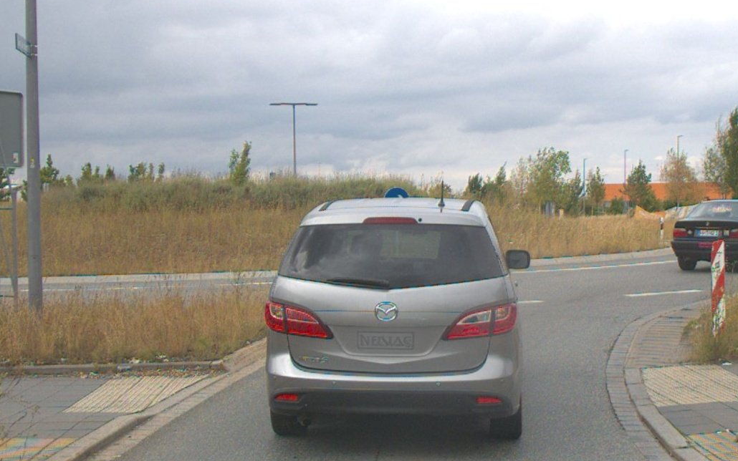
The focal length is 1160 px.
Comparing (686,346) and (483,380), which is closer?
(483,380)

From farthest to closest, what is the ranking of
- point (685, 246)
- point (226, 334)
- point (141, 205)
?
point (141, 205) → point (685, 246) → point (226, 334)

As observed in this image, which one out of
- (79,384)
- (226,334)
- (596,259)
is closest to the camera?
(79,384)

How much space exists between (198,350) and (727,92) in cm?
692

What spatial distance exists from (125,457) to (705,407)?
4.25 m

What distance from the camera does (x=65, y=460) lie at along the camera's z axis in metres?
7.03

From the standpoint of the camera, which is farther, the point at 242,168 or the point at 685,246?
the point at 242,168

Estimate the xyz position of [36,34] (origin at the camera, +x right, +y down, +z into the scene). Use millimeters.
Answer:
(-3585, -2018, 12531)

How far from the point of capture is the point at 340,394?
712 centimetres

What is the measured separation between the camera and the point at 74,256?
2332 cm

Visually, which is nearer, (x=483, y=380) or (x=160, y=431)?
(x=483, y=380)

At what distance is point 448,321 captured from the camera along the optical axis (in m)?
7.14

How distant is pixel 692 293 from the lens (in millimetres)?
17823

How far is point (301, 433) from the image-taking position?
23.9ft

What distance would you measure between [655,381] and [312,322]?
4.28 m

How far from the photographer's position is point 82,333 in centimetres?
1180

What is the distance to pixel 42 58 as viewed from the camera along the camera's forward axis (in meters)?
13.0

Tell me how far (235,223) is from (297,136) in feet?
116

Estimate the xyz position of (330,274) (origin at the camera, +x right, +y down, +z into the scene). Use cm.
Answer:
(-24, 26, 722)

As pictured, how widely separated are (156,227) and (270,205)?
345 centimetres

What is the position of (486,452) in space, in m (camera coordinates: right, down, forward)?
(0.74, 1.34, 7.30)

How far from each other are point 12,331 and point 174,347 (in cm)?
182

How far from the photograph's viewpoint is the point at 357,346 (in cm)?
715
